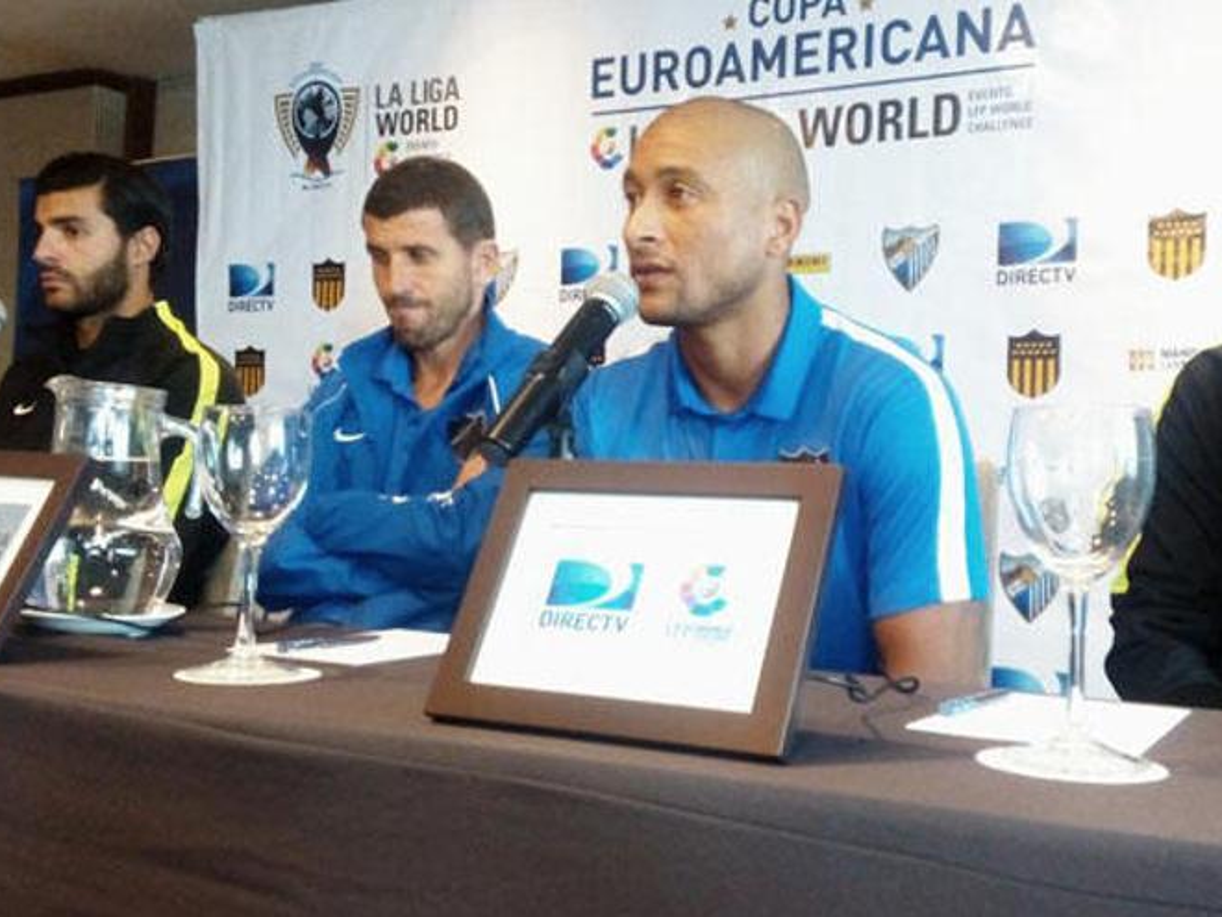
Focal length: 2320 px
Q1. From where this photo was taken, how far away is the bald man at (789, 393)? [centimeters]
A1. approximately 220.0 centimeters

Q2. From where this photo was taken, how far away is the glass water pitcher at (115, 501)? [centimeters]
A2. approximately 176.7 centimeters

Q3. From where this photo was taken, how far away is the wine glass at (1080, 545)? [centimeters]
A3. approximately 139.4 centimeters

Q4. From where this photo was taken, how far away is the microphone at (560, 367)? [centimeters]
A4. approximately 170.5 centimeters

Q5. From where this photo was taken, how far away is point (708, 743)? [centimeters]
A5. approximately 137.6 centimeters

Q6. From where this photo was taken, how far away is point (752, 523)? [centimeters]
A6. approximately 144.3 centimeters

